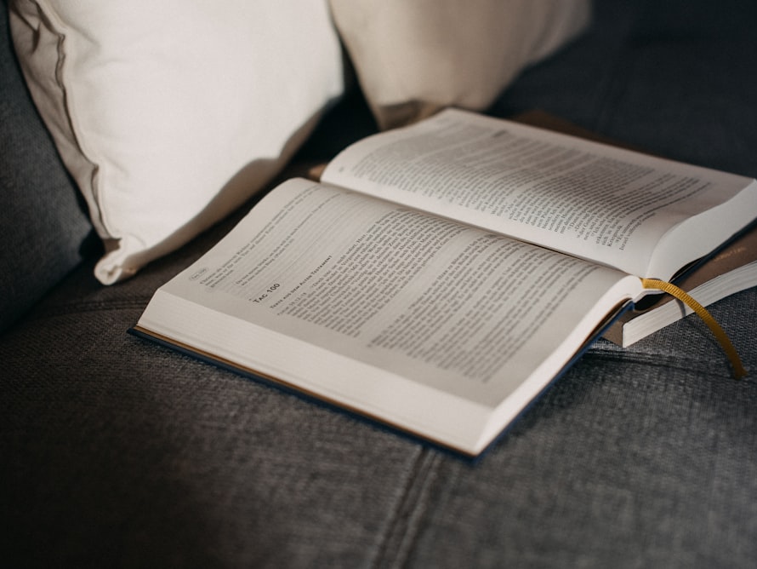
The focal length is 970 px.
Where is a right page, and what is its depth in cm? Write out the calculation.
Pixel: (553, 191)
Edges: (342, 153), (747, 225)
Size in the image = sqrt((747 - 342)^2 + (225 - 153)^2) = 411 px
Physical size: about 22.4 cm
Distance from the camera = focal length * physical size / size in the image = 970 * 22.4 / 411 = 52.9 cm
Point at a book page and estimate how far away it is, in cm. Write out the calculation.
Pixel: (395, 295)
Edges: (173, 278), (636, 292)
Size in the image = sqrt((636 - 173)^2 + (292 - 278)^2) = 463 px
Physical size: about 21.7 cm
Distance from the camera = focal length * physical size / size in the image = 970 * 21.7 / 463 = 45.5 cm
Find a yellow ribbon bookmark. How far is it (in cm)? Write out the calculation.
Pixel: (705, 318)
Edges: (656, 278), (746, 374)
Size in the image = sqrt((746 - 656)^2 + (374 - 278)^2) = 132 px
Physical size: about 6.2 cm
Distance from the camera = focal length * physical size / size in the image = 970 * 6.2 / 132 = 45.6 cm
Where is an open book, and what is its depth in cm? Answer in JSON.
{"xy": [445, 267], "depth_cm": 46.4}
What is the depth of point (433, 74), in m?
0.65
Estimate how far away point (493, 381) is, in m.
0.41
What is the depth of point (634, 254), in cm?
46.3
